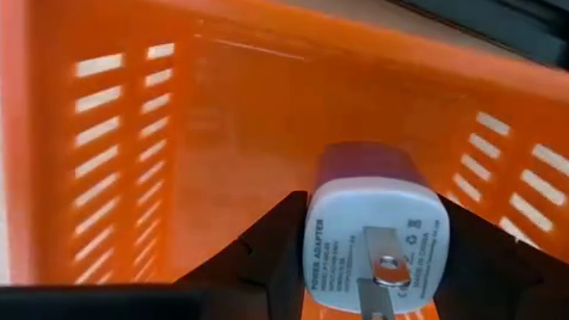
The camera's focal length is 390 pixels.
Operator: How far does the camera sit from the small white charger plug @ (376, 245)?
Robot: Around 7.2 cm.
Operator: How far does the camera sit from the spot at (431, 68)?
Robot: Around 6.0 cm.
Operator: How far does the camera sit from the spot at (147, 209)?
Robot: Around 11.6 cm.
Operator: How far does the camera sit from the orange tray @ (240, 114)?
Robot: Around 11.7 cm.
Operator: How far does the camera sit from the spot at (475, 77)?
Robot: Around 6.0 cm.
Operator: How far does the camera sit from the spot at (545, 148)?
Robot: Around 8.4 cm.
